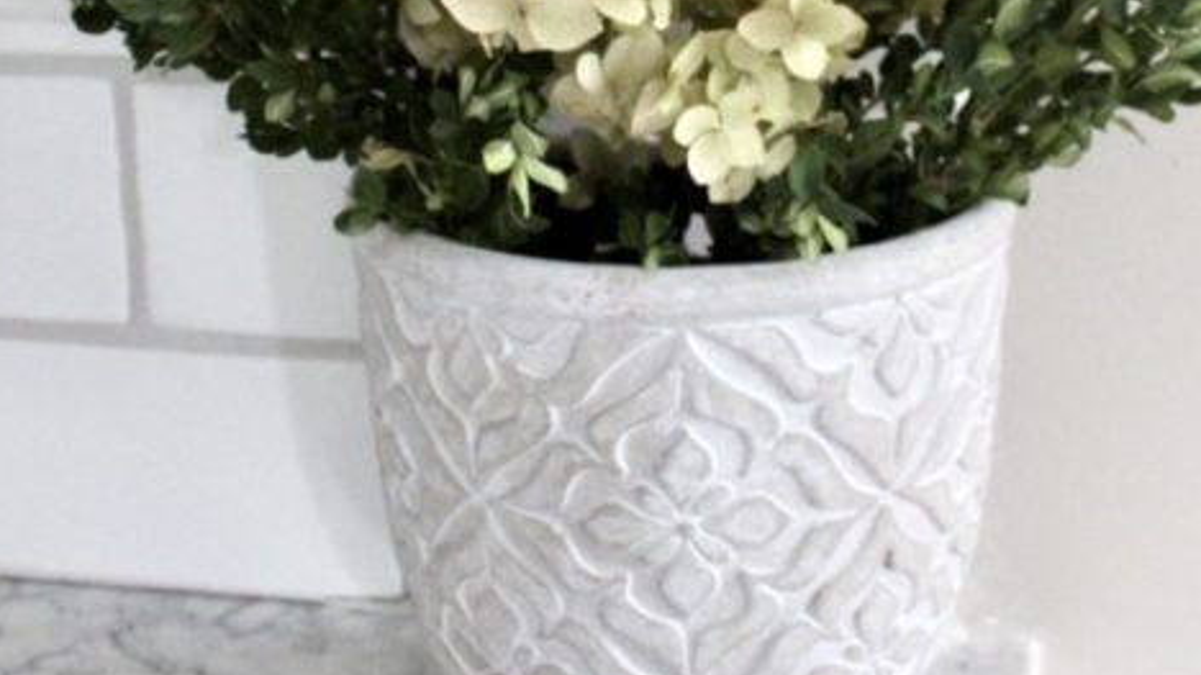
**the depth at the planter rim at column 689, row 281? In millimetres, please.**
Approx. 925 mm

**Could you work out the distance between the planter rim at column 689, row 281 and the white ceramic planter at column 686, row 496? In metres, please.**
Approx. 0.057 m

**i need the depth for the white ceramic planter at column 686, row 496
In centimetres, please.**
Approx. 93.8 cm

